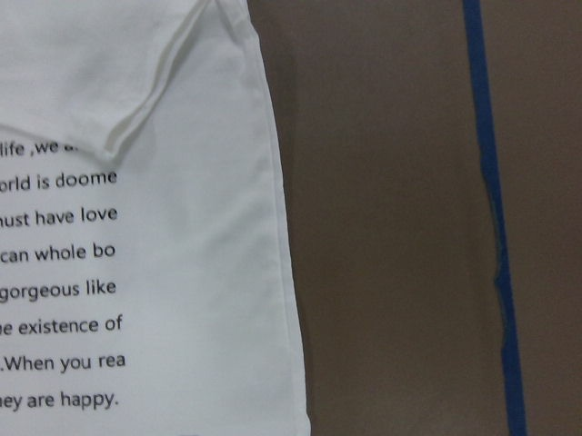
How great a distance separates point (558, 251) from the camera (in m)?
0.231

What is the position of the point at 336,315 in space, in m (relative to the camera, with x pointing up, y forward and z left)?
(-0.056, 0.236, -0.025)

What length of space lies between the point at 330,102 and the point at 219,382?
0.561ft

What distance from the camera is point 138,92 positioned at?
246mm

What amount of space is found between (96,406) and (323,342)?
134 mm

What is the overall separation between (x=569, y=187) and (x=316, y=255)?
0.477 ft

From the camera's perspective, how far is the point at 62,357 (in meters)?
0.242

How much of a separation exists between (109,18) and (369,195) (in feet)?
0.608

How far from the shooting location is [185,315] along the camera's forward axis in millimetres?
238

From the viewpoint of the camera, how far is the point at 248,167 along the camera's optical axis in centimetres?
24.1

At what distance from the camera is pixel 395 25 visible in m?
0.241

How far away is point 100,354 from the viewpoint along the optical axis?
0.241m

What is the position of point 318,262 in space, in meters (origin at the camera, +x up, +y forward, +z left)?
(-0.026, 0.238, -0.015)

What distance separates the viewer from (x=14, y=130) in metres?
0.249

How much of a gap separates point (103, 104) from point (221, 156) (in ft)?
0.251

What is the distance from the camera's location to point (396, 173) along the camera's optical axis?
0.782ft

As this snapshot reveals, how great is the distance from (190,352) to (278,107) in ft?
0.489

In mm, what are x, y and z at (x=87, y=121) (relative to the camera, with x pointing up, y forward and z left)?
(56, 245, 119)
